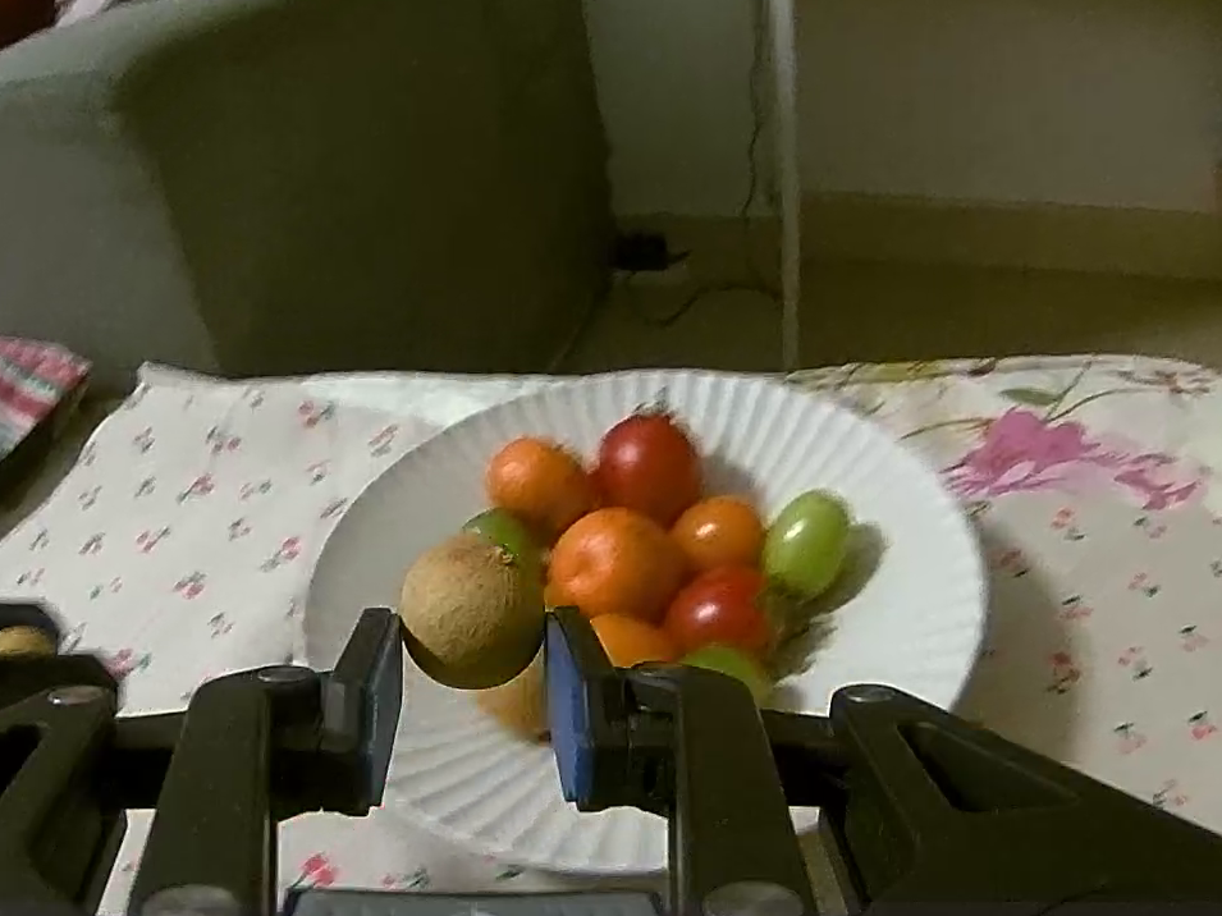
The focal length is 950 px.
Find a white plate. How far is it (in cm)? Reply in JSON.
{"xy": [466, 779], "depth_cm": 24.3}
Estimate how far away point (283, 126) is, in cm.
50.9
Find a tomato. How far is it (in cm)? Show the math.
Position in the image: (644, 472)
Edge pixels: (600, 442), (699, 485)
Size in the image = sqrt((699 - 600)**2 + (485 - 442)**2) = 108 px
Real size ~ 3.7 cm
Distance from the camera = focal length * real size / size in the image = 950 * 3.7 / 108 = 32.5 cm
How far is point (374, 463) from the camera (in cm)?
42.6
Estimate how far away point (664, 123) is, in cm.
116.5
